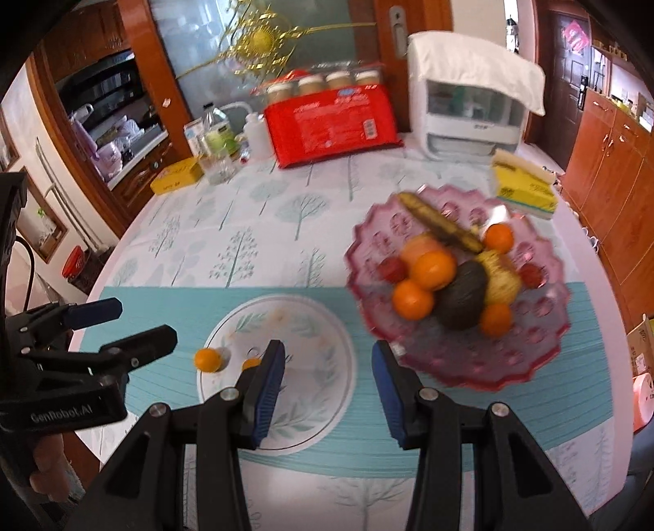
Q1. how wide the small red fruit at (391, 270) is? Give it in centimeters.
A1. 3.0

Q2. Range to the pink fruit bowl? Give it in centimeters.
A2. 20.9

